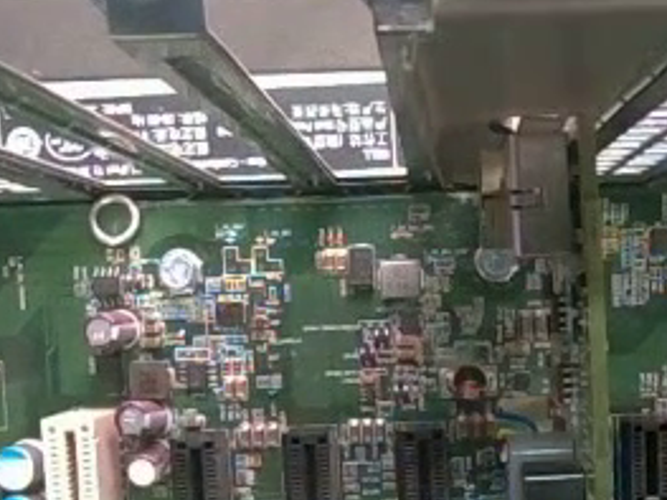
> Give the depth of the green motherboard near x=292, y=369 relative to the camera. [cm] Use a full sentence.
From the lens, the green motherboard near x=292, y=369 is about 18.8 cm away.
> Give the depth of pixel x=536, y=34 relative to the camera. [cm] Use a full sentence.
From the lens, pixel x=536, y=34 is about 8.6 cm away.
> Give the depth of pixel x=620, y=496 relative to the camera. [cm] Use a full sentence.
From the lens, pixel x=620, y=496 is about 17.8 cm away.
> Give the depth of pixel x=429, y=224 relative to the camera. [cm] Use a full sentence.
From the lens, pixel x=429, y=224 is about 18.7 cm away.
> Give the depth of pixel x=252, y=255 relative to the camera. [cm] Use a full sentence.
From the lens, pixel x=252, y=255 is about 19.0 cm away.
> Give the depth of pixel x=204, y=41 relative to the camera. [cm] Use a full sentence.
From the lens, pixel x=204, y=41 is about 8.6 cm away.
